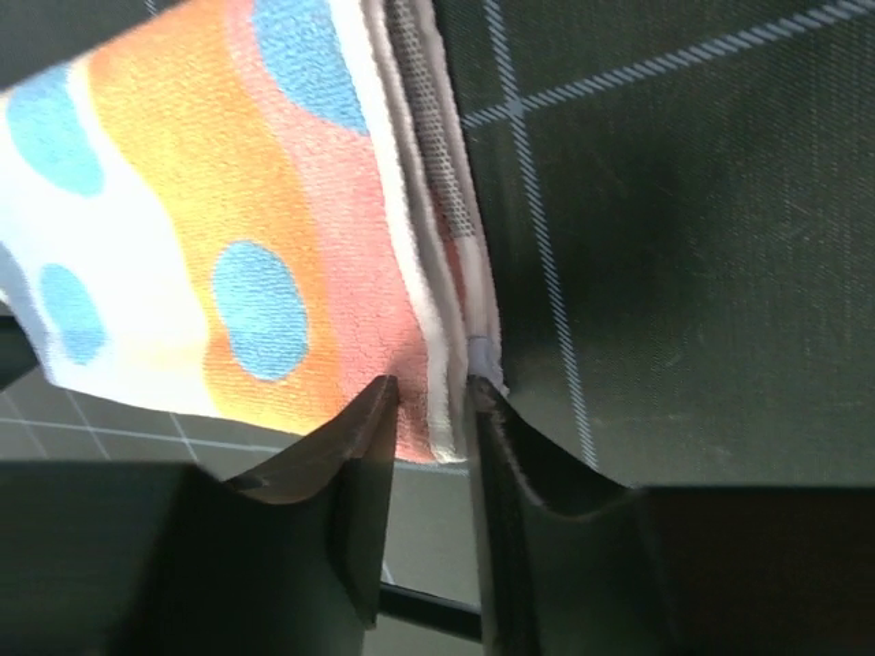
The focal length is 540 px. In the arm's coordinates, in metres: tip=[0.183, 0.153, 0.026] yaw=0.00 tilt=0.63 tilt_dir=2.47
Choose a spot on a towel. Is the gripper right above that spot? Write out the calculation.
Towel: at (241, 233)
Spot straight below the gripper: (429, 391)
Error right in the picture ≈ -0.066 m
Error up in the picture ≈ 0.035 m
Picture right, in the arm's axes = (cos(yaw), sin(yaw)) = (cos(0.00), sin(0.00)) = (1.000, 0.000)
Picture up, in the arm's axes = (-sin(yaw), cos(yaw)) = (0.000, 1.000)
Move = error right · picture right + error up · picture up = -0.066 · (1.000, 0.000) + 0.035 · (0.000, 1.000) = (-0.066, 0.035) m
Target = tip + move = (0.183, 0.153) + (-0.066, 0.035) = (0.117, 0.188) m
Distance to move = √((-0.066)² + 0.035²) = 0.075 m
Lined up (within 0.02 m)? 0.075 ≥ 0.02, so no
